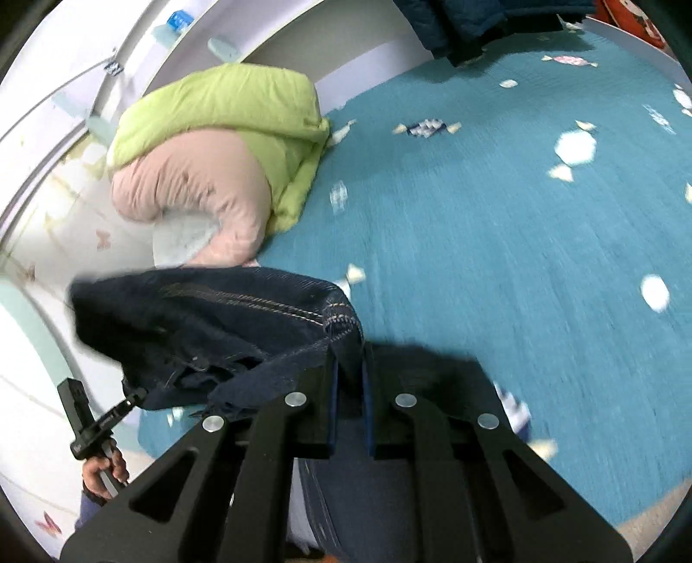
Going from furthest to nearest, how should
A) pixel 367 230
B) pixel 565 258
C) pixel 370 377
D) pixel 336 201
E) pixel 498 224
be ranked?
1. pixel 336 201
2. pixel 367 230
3. pixel 498 224
4. pixel 565 258
5. pixel 370 377

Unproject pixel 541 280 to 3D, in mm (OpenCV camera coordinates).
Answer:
(224, -3, 246)

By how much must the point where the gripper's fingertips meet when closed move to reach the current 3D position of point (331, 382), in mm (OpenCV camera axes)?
(-6, -1, -38)

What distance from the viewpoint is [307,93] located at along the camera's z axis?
587 millimetres

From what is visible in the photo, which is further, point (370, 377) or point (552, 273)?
point (552, 273)

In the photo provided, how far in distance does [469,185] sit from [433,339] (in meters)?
0.247

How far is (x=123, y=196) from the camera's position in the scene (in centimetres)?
52.5

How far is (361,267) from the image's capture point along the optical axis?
0.416 meters

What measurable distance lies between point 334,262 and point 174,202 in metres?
0.431

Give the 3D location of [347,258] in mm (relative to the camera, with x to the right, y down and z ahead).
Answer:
(2, -41, 445)

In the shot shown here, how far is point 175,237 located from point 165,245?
55 mm

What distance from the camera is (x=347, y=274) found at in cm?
42.8

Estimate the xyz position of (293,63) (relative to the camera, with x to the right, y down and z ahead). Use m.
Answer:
(-0.183, -0.763, 0.681)

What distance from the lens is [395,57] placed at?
659 millimetres

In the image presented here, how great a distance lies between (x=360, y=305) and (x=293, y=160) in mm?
441

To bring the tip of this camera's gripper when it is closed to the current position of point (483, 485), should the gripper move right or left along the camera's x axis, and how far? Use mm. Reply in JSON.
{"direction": "right", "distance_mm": 34}

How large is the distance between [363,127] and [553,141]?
0.501 meters

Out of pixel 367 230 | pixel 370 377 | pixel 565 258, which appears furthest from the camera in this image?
pixel 367 230

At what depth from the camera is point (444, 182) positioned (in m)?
0.397

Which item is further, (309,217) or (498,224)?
(309,217)

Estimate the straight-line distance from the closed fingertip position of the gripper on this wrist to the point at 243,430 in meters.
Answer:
0.069

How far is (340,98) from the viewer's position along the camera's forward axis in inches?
32.04

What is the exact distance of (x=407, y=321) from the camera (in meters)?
0.330

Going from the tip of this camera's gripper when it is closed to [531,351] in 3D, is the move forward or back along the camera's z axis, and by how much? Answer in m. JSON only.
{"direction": "forward", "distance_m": 0.091}

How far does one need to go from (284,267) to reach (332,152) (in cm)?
36.6

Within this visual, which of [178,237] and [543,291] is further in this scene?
[178,237]

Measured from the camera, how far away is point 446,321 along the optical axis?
0.298 meters
